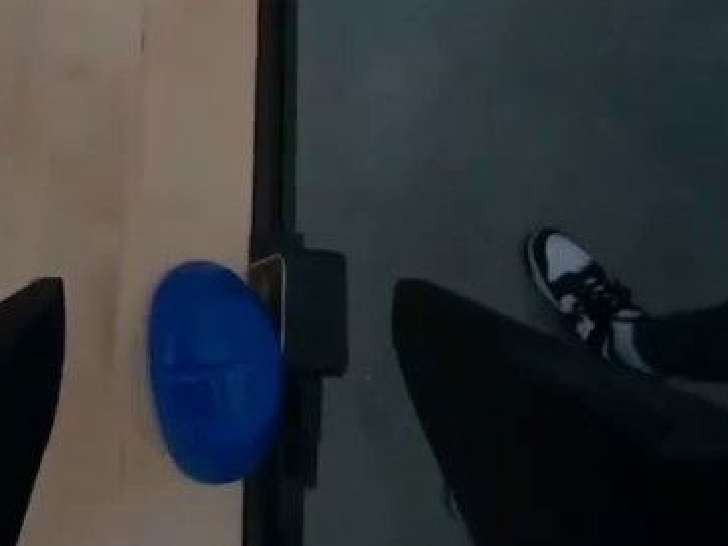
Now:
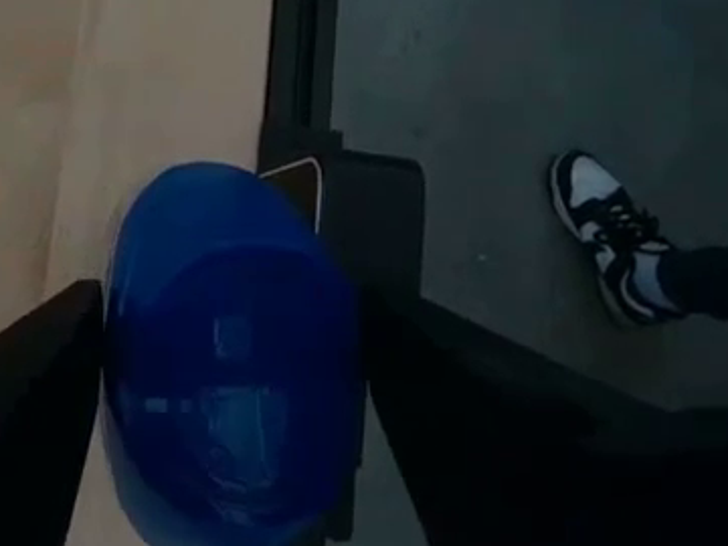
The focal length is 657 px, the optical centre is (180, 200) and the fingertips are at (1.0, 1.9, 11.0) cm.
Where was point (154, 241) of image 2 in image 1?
[168, 312]
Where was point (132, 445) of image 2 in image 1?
[163, 411]
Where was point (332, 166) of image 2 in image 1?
[290, 259]
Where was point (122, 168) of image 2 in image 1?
[156, 263]
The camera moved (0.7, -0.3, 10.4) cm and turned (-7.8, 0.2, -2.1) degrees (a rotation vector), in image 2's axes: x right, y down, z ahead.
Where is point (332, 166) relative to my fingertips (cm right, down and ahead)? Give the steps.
In image 1: (290, 259)
Lens distortion: small
Corrected for the turn = (290, 259) rotated by (7.8, -0.2, 2.1) degrees = (287, 173)
Disparity in x = 287 − 332 = -45 px
Pixels from centre = 287 − 180 = 107 px
Depth = (focal length × move right − pixels from centre × move ahead) / disparity = (657 × 0.7 − 107 × 10.4) / (-45) = (459.9 − 1112.8) / (-45) = -652.9 / (-45) = 14.5 cm
Right of the camera = (x − centre x) × depth / focal length = (332 − 180) × 14.5 / 657 = 3.4 cm
Down from the camera = (y − centre y) × depth / focal length = (166 − 200) × 14.5 / 657 = -0.8 cm
Offset = (right, down, depth) − fingertips = (3.4, -0.8, 14.5) − (1.0, 1.9, 11.0) = (2.4, -2.7, 3.5) cm
If I closed now, would that point be between the fingertips? no
